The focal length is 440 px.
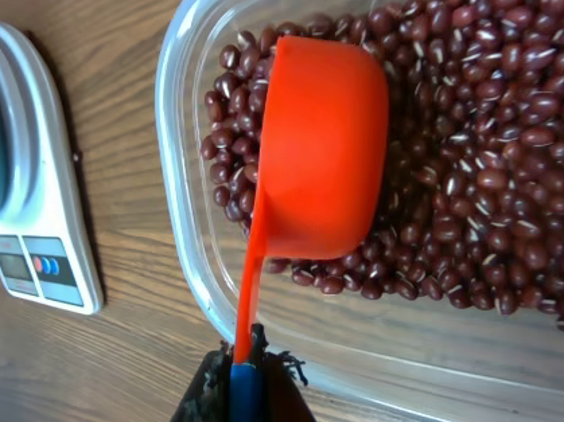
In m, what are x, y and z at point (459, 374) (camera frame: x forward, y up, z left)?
(0.171, -0.063, -0.068)

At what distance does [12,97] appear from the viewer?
0.271m

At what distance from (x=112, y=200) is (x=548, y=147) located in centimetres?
25.0

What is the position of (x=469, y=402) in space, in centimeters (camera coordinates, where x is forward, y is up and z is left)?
(17.1, -7.4, -7.2)

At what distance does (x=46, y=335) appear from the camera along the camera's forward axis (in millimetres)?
394

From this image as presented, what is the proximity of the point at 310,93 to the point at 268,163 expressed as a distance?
0.019 meters

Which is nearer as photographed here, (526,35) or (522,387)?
(526,35)

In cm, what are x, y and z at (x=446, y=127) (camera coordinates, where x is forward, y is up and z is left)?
(13.5, 2.5, -4.9)

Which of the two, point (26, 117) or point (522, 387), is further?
point (26, 117)

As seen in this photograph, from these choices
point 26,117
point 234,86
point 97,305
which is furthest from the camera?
point 97,305

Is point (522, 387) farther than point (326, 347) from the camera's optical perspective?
No

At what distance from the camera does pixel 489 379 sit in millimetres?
165

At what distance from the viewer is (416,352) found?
0.180 metres

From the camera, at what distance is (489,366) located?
16.4cm

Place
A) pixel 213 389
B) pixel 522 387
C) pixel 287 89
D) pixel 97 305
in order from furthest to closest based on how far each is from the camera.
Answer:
pixel 97 305
pixel 522 387
pixel 287 89
pixel 213 389

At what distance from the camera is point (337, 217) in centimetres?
10.8

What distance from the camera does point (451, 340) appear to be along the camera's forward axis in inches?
6.71

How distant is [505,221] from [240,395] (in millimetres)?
95

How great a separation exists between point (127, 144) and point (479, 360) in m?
0.220

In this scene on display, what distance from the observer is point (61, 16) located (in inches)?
11.17

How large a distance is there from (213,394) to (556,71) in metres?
0.115

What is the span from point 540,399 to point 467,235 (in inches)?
2.76

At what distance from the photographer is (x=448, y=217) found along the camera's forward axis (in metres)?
0.138
